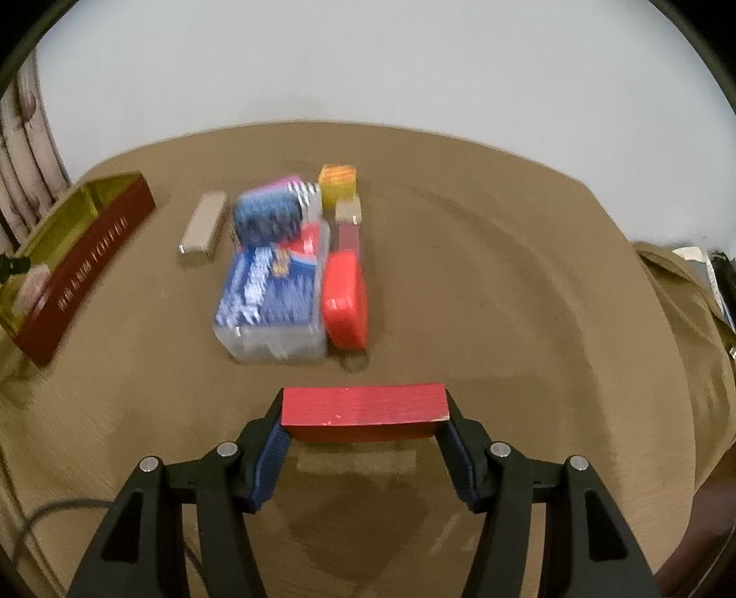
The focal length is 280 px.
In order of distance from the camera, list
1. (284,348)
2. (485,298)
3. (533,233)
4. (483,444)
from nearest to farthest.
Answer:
1. (483,444)
2. (284,348)
3. (485,298)
4. (533,233)

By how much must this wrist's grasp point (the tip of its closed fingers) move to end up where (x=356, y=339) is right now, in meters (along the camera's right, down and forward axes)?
(-0.006, -0.024, 0.014)

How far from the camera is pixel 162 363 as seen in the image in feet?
0.461

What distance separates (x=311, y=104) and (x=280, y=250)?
0.389m

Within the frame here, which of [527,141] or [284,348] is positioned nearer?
[284,348]

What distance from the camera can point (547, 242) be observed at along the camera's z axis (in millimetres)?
217

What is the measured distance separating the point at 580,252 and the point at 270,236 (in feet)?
0.894

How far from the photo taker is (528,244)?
21.2 centimetres

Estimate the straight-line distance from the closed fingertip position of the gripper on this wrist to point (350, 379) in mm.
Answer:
18

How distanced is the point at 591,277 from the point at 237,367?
0.287m

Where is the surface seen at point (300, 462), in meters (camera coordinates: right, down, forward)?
(-0.032, 0.071, 0.120)

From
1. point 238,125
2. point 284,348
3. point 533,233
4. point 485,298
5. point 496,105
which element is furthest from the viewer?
point 238,125

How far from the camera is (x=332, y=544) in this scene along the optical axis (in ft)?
0.319

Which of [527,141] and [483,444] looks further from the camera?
[527,141]

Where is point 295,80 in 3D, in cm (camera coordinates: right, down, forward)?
(-11.7, -38.7, 33.5)

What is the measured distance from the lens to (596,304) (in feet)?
0.568

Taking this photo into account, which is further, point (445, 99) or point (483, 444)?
point (445, 99)

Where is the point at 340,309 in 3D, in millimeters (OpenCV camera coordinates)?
(-12, -3, 128)

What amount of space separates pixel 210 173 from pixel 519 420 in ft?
1.286

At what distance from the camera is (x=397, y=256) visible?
0.637 ft

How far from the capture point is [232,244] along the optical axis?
0.653 ft

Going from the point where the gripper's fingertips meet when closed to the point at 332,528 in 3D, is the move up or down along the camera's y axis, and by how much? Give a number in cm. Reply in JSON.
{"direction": "down", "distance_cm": 6.2}

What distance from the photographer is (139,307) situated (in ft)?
0.532

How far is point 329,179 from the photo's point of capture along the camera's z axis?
0.205m

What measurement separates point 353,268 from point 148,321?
15.1 centimetres

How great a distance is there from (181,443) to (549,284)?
269 mm

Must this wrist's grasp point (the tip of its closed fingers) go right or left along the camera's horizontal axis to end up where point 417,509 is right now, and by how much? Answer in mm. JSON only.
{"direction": "right", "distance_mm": 23}
